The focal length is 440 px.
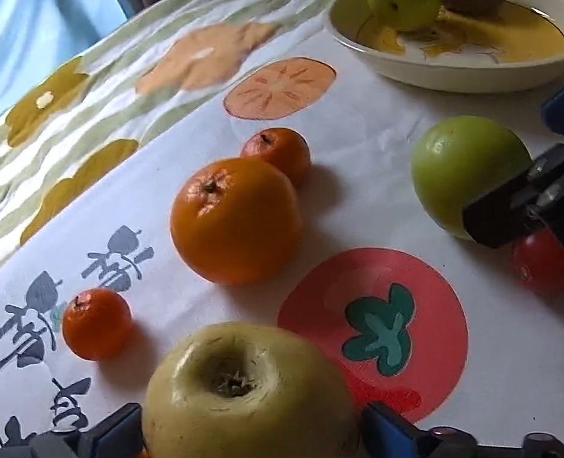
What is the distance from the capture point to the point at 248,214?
18.7 centimetres

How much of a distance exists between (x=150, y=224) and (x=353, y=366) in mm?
155

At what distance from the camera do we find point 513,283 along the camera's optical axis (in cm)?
17.1

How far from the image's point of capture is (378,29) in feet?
1.07

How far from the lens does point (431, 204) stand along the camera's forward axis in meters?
0.18

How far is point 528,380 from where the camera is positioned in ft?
0.47

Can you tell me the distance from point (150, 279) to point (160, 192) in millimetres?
70

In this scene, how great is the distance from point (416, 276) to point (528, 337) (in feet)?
0.19

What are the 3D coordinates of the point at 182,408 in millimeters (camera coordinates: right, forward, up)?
(-26, 108, -47)

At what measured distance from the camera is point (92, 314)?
197 millimetres

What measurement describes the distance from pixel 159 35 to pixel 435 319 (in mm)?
1020

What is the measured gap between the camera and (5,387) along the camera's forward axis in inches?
8.56

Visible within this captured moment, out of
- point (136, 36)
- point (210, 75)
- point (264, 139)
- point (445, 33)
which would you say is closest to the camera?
point (264, 139)

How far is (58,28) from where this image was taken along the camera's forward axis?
4.210 ft

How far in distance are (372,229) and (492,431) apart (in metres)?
0.11

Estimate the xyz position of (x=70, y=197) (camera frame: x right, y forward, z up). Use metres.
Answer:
(-0.340, 0.660, 0.062)

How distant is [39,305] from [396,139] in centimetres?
24.3

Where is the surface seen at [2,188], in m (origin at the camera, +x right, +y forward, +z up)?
(-0.596, 0.819, 0.114)

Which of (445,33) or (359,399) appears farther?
(445,33)

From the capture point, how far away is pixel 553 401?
0.14 m

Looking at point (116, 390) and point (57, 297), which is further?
point (57, 297)

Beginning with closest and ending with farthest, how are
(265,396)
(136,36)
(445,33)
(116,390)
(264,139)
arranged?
(265,396), (116,390), (264,139), (445,33), (136,36)

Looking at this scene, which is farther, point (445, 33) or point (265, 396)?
point (445, 33)
